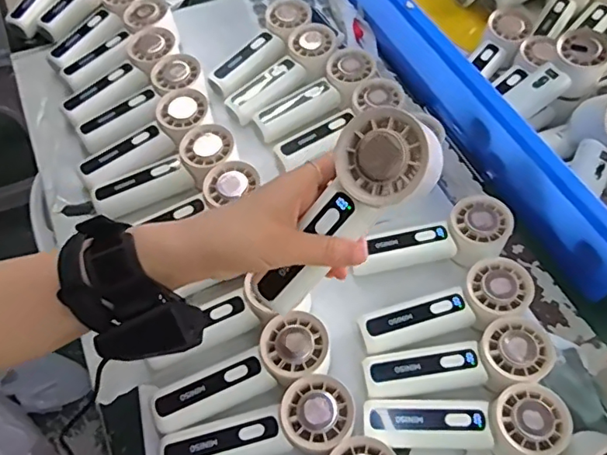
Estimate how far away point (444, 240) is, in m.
0.488
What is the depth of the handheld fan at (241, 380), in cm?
44.1
